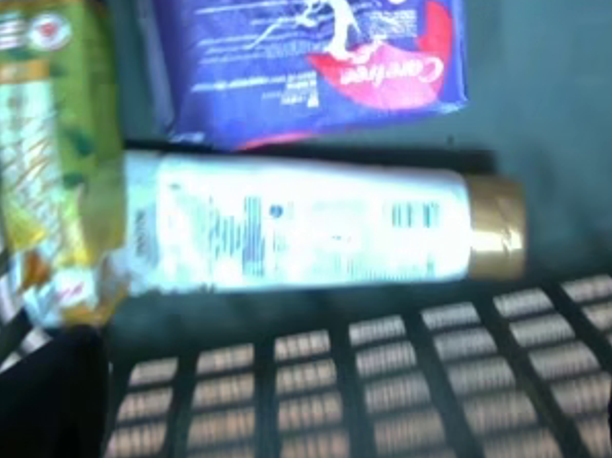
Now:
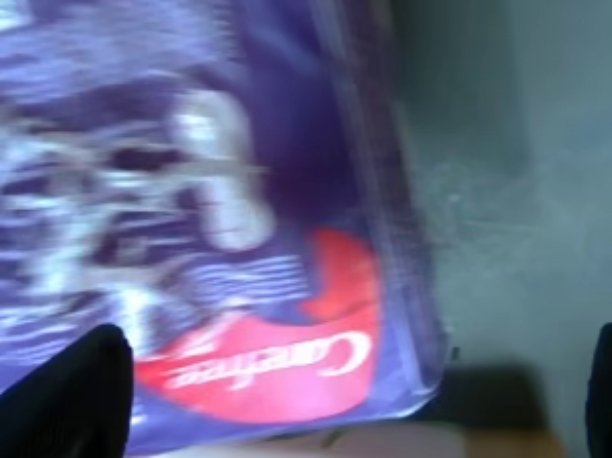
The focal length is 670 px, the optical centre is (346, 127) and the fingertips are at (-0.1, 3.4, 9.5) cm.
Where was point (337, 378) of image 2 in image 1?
[425, 85]
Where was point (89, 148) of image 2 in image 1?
out of view
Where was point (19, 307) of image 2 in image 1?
[287, 16]
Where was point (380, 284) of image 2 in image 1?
[452, 33]
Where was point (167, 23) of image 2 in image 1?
out of view
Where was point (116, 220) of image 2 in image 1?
out of view
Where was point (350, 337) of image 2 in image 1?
[434, 61]
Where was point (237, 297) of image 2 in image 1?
[382, 33]
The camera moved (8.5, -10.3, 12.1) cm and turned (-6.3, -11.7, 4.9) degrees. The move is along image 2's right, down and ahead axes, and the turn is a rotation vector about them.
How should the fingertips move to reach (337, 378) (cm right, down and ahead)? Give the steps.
Match in image 1: (425, 85)
Lens distortion: small
With the camera's turn undone = (425, 85) rotated by (6.3, 11.7, -4.9) degrees = (564, -7)
Shift in y = -7 - 378 = -385 px
Pixels from centre = -7 - 127 = -134 px
Depth = (focal length * move down - pixels from centre * move ahead) / shift = (670 * (-10.3) - (-134) * 12.1) / (-385) = (-6901 - (-1621.4)) / (-385) = -5279.6 / (-385) = 13.7 cm
Right of the camera = (x - centre x) * depth / focal length = (337 - 346) * 13.7 / 670 = -0.2 cm
Down from the camera = (y - centre y) * depth / focal length = (378 - 127) * 13.7 / 670 = 5.1 cm
From the fingertips = (right, down, depth) - fingertips = (-0.2, 5.1, 13.7) - (-0.1, 3.4, 9.5) = (-0.1, 1.7, 4.2) cm
Is that point where the fingertips would close? no
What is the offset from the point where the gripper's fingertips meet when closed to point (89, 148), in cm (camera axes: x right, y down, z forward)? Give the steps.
Match in image 1: out of view, so can't triangulate
Depth by eye: about 12.2 cm
Right of the camera = (x - centre x) * depth / focal length = (89 - 346) * 12.2 / 670 = -4.7 cm
Down from the camera = (y - centre y) * depth / focal length = (148 - 127) * 12.2 / 670 = 0.4 cm
From the fingertips = (right, down, depth) - fingertips = (-4.7, 0.4, 12.2) - (-0.1, 3.4, 9.5) = (-4.6, -3.0, 2.7) cm
Is that point where the fingertips would close? no
